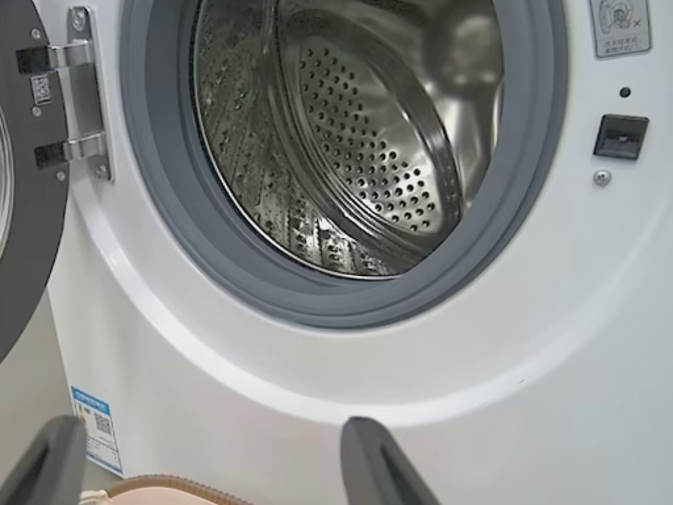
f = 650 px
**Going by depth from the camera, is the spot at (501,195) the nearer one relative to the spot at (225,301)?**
yes

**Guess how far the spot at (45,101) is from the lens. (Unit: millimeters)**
515

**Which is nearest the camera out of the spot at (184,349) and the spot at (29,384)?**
spot at (184,349)

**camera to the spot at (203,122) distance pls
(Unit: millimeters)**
623

